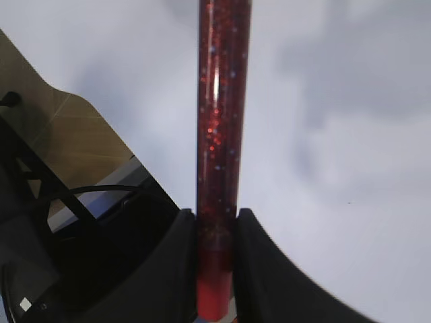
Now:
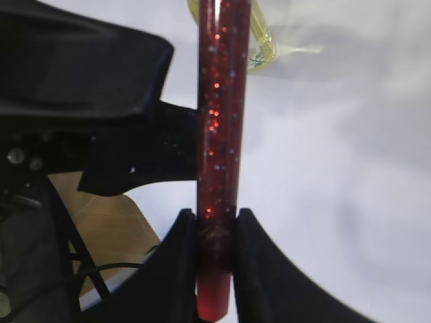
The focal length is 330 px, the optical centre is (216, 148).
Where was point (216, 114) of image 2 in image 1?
moved
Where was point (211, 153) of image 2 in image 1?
moved
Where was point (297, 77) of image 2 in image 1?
out of view
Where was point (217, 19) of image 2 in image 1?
moved
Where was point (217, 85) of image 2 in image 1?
moved
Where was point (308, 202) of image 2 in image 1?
[346, 89]
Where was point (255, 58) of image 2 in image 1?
out of view
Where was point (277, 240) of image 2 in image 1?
[297, 146]
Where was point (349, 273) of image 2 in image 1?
[403, 186]
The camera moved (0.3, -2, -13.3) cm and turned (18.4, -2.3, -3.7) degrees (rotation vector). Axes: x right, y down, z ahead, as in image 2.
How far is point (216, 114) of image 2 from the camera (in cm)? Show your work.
Match in image 1: it moved, so can't triangulate
Depth ≈ 9.3 cm
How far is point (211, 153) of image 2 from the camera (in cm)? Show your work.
Match in image 1: it moved, so can't triangulate
Depth ≈ 9.7 cm
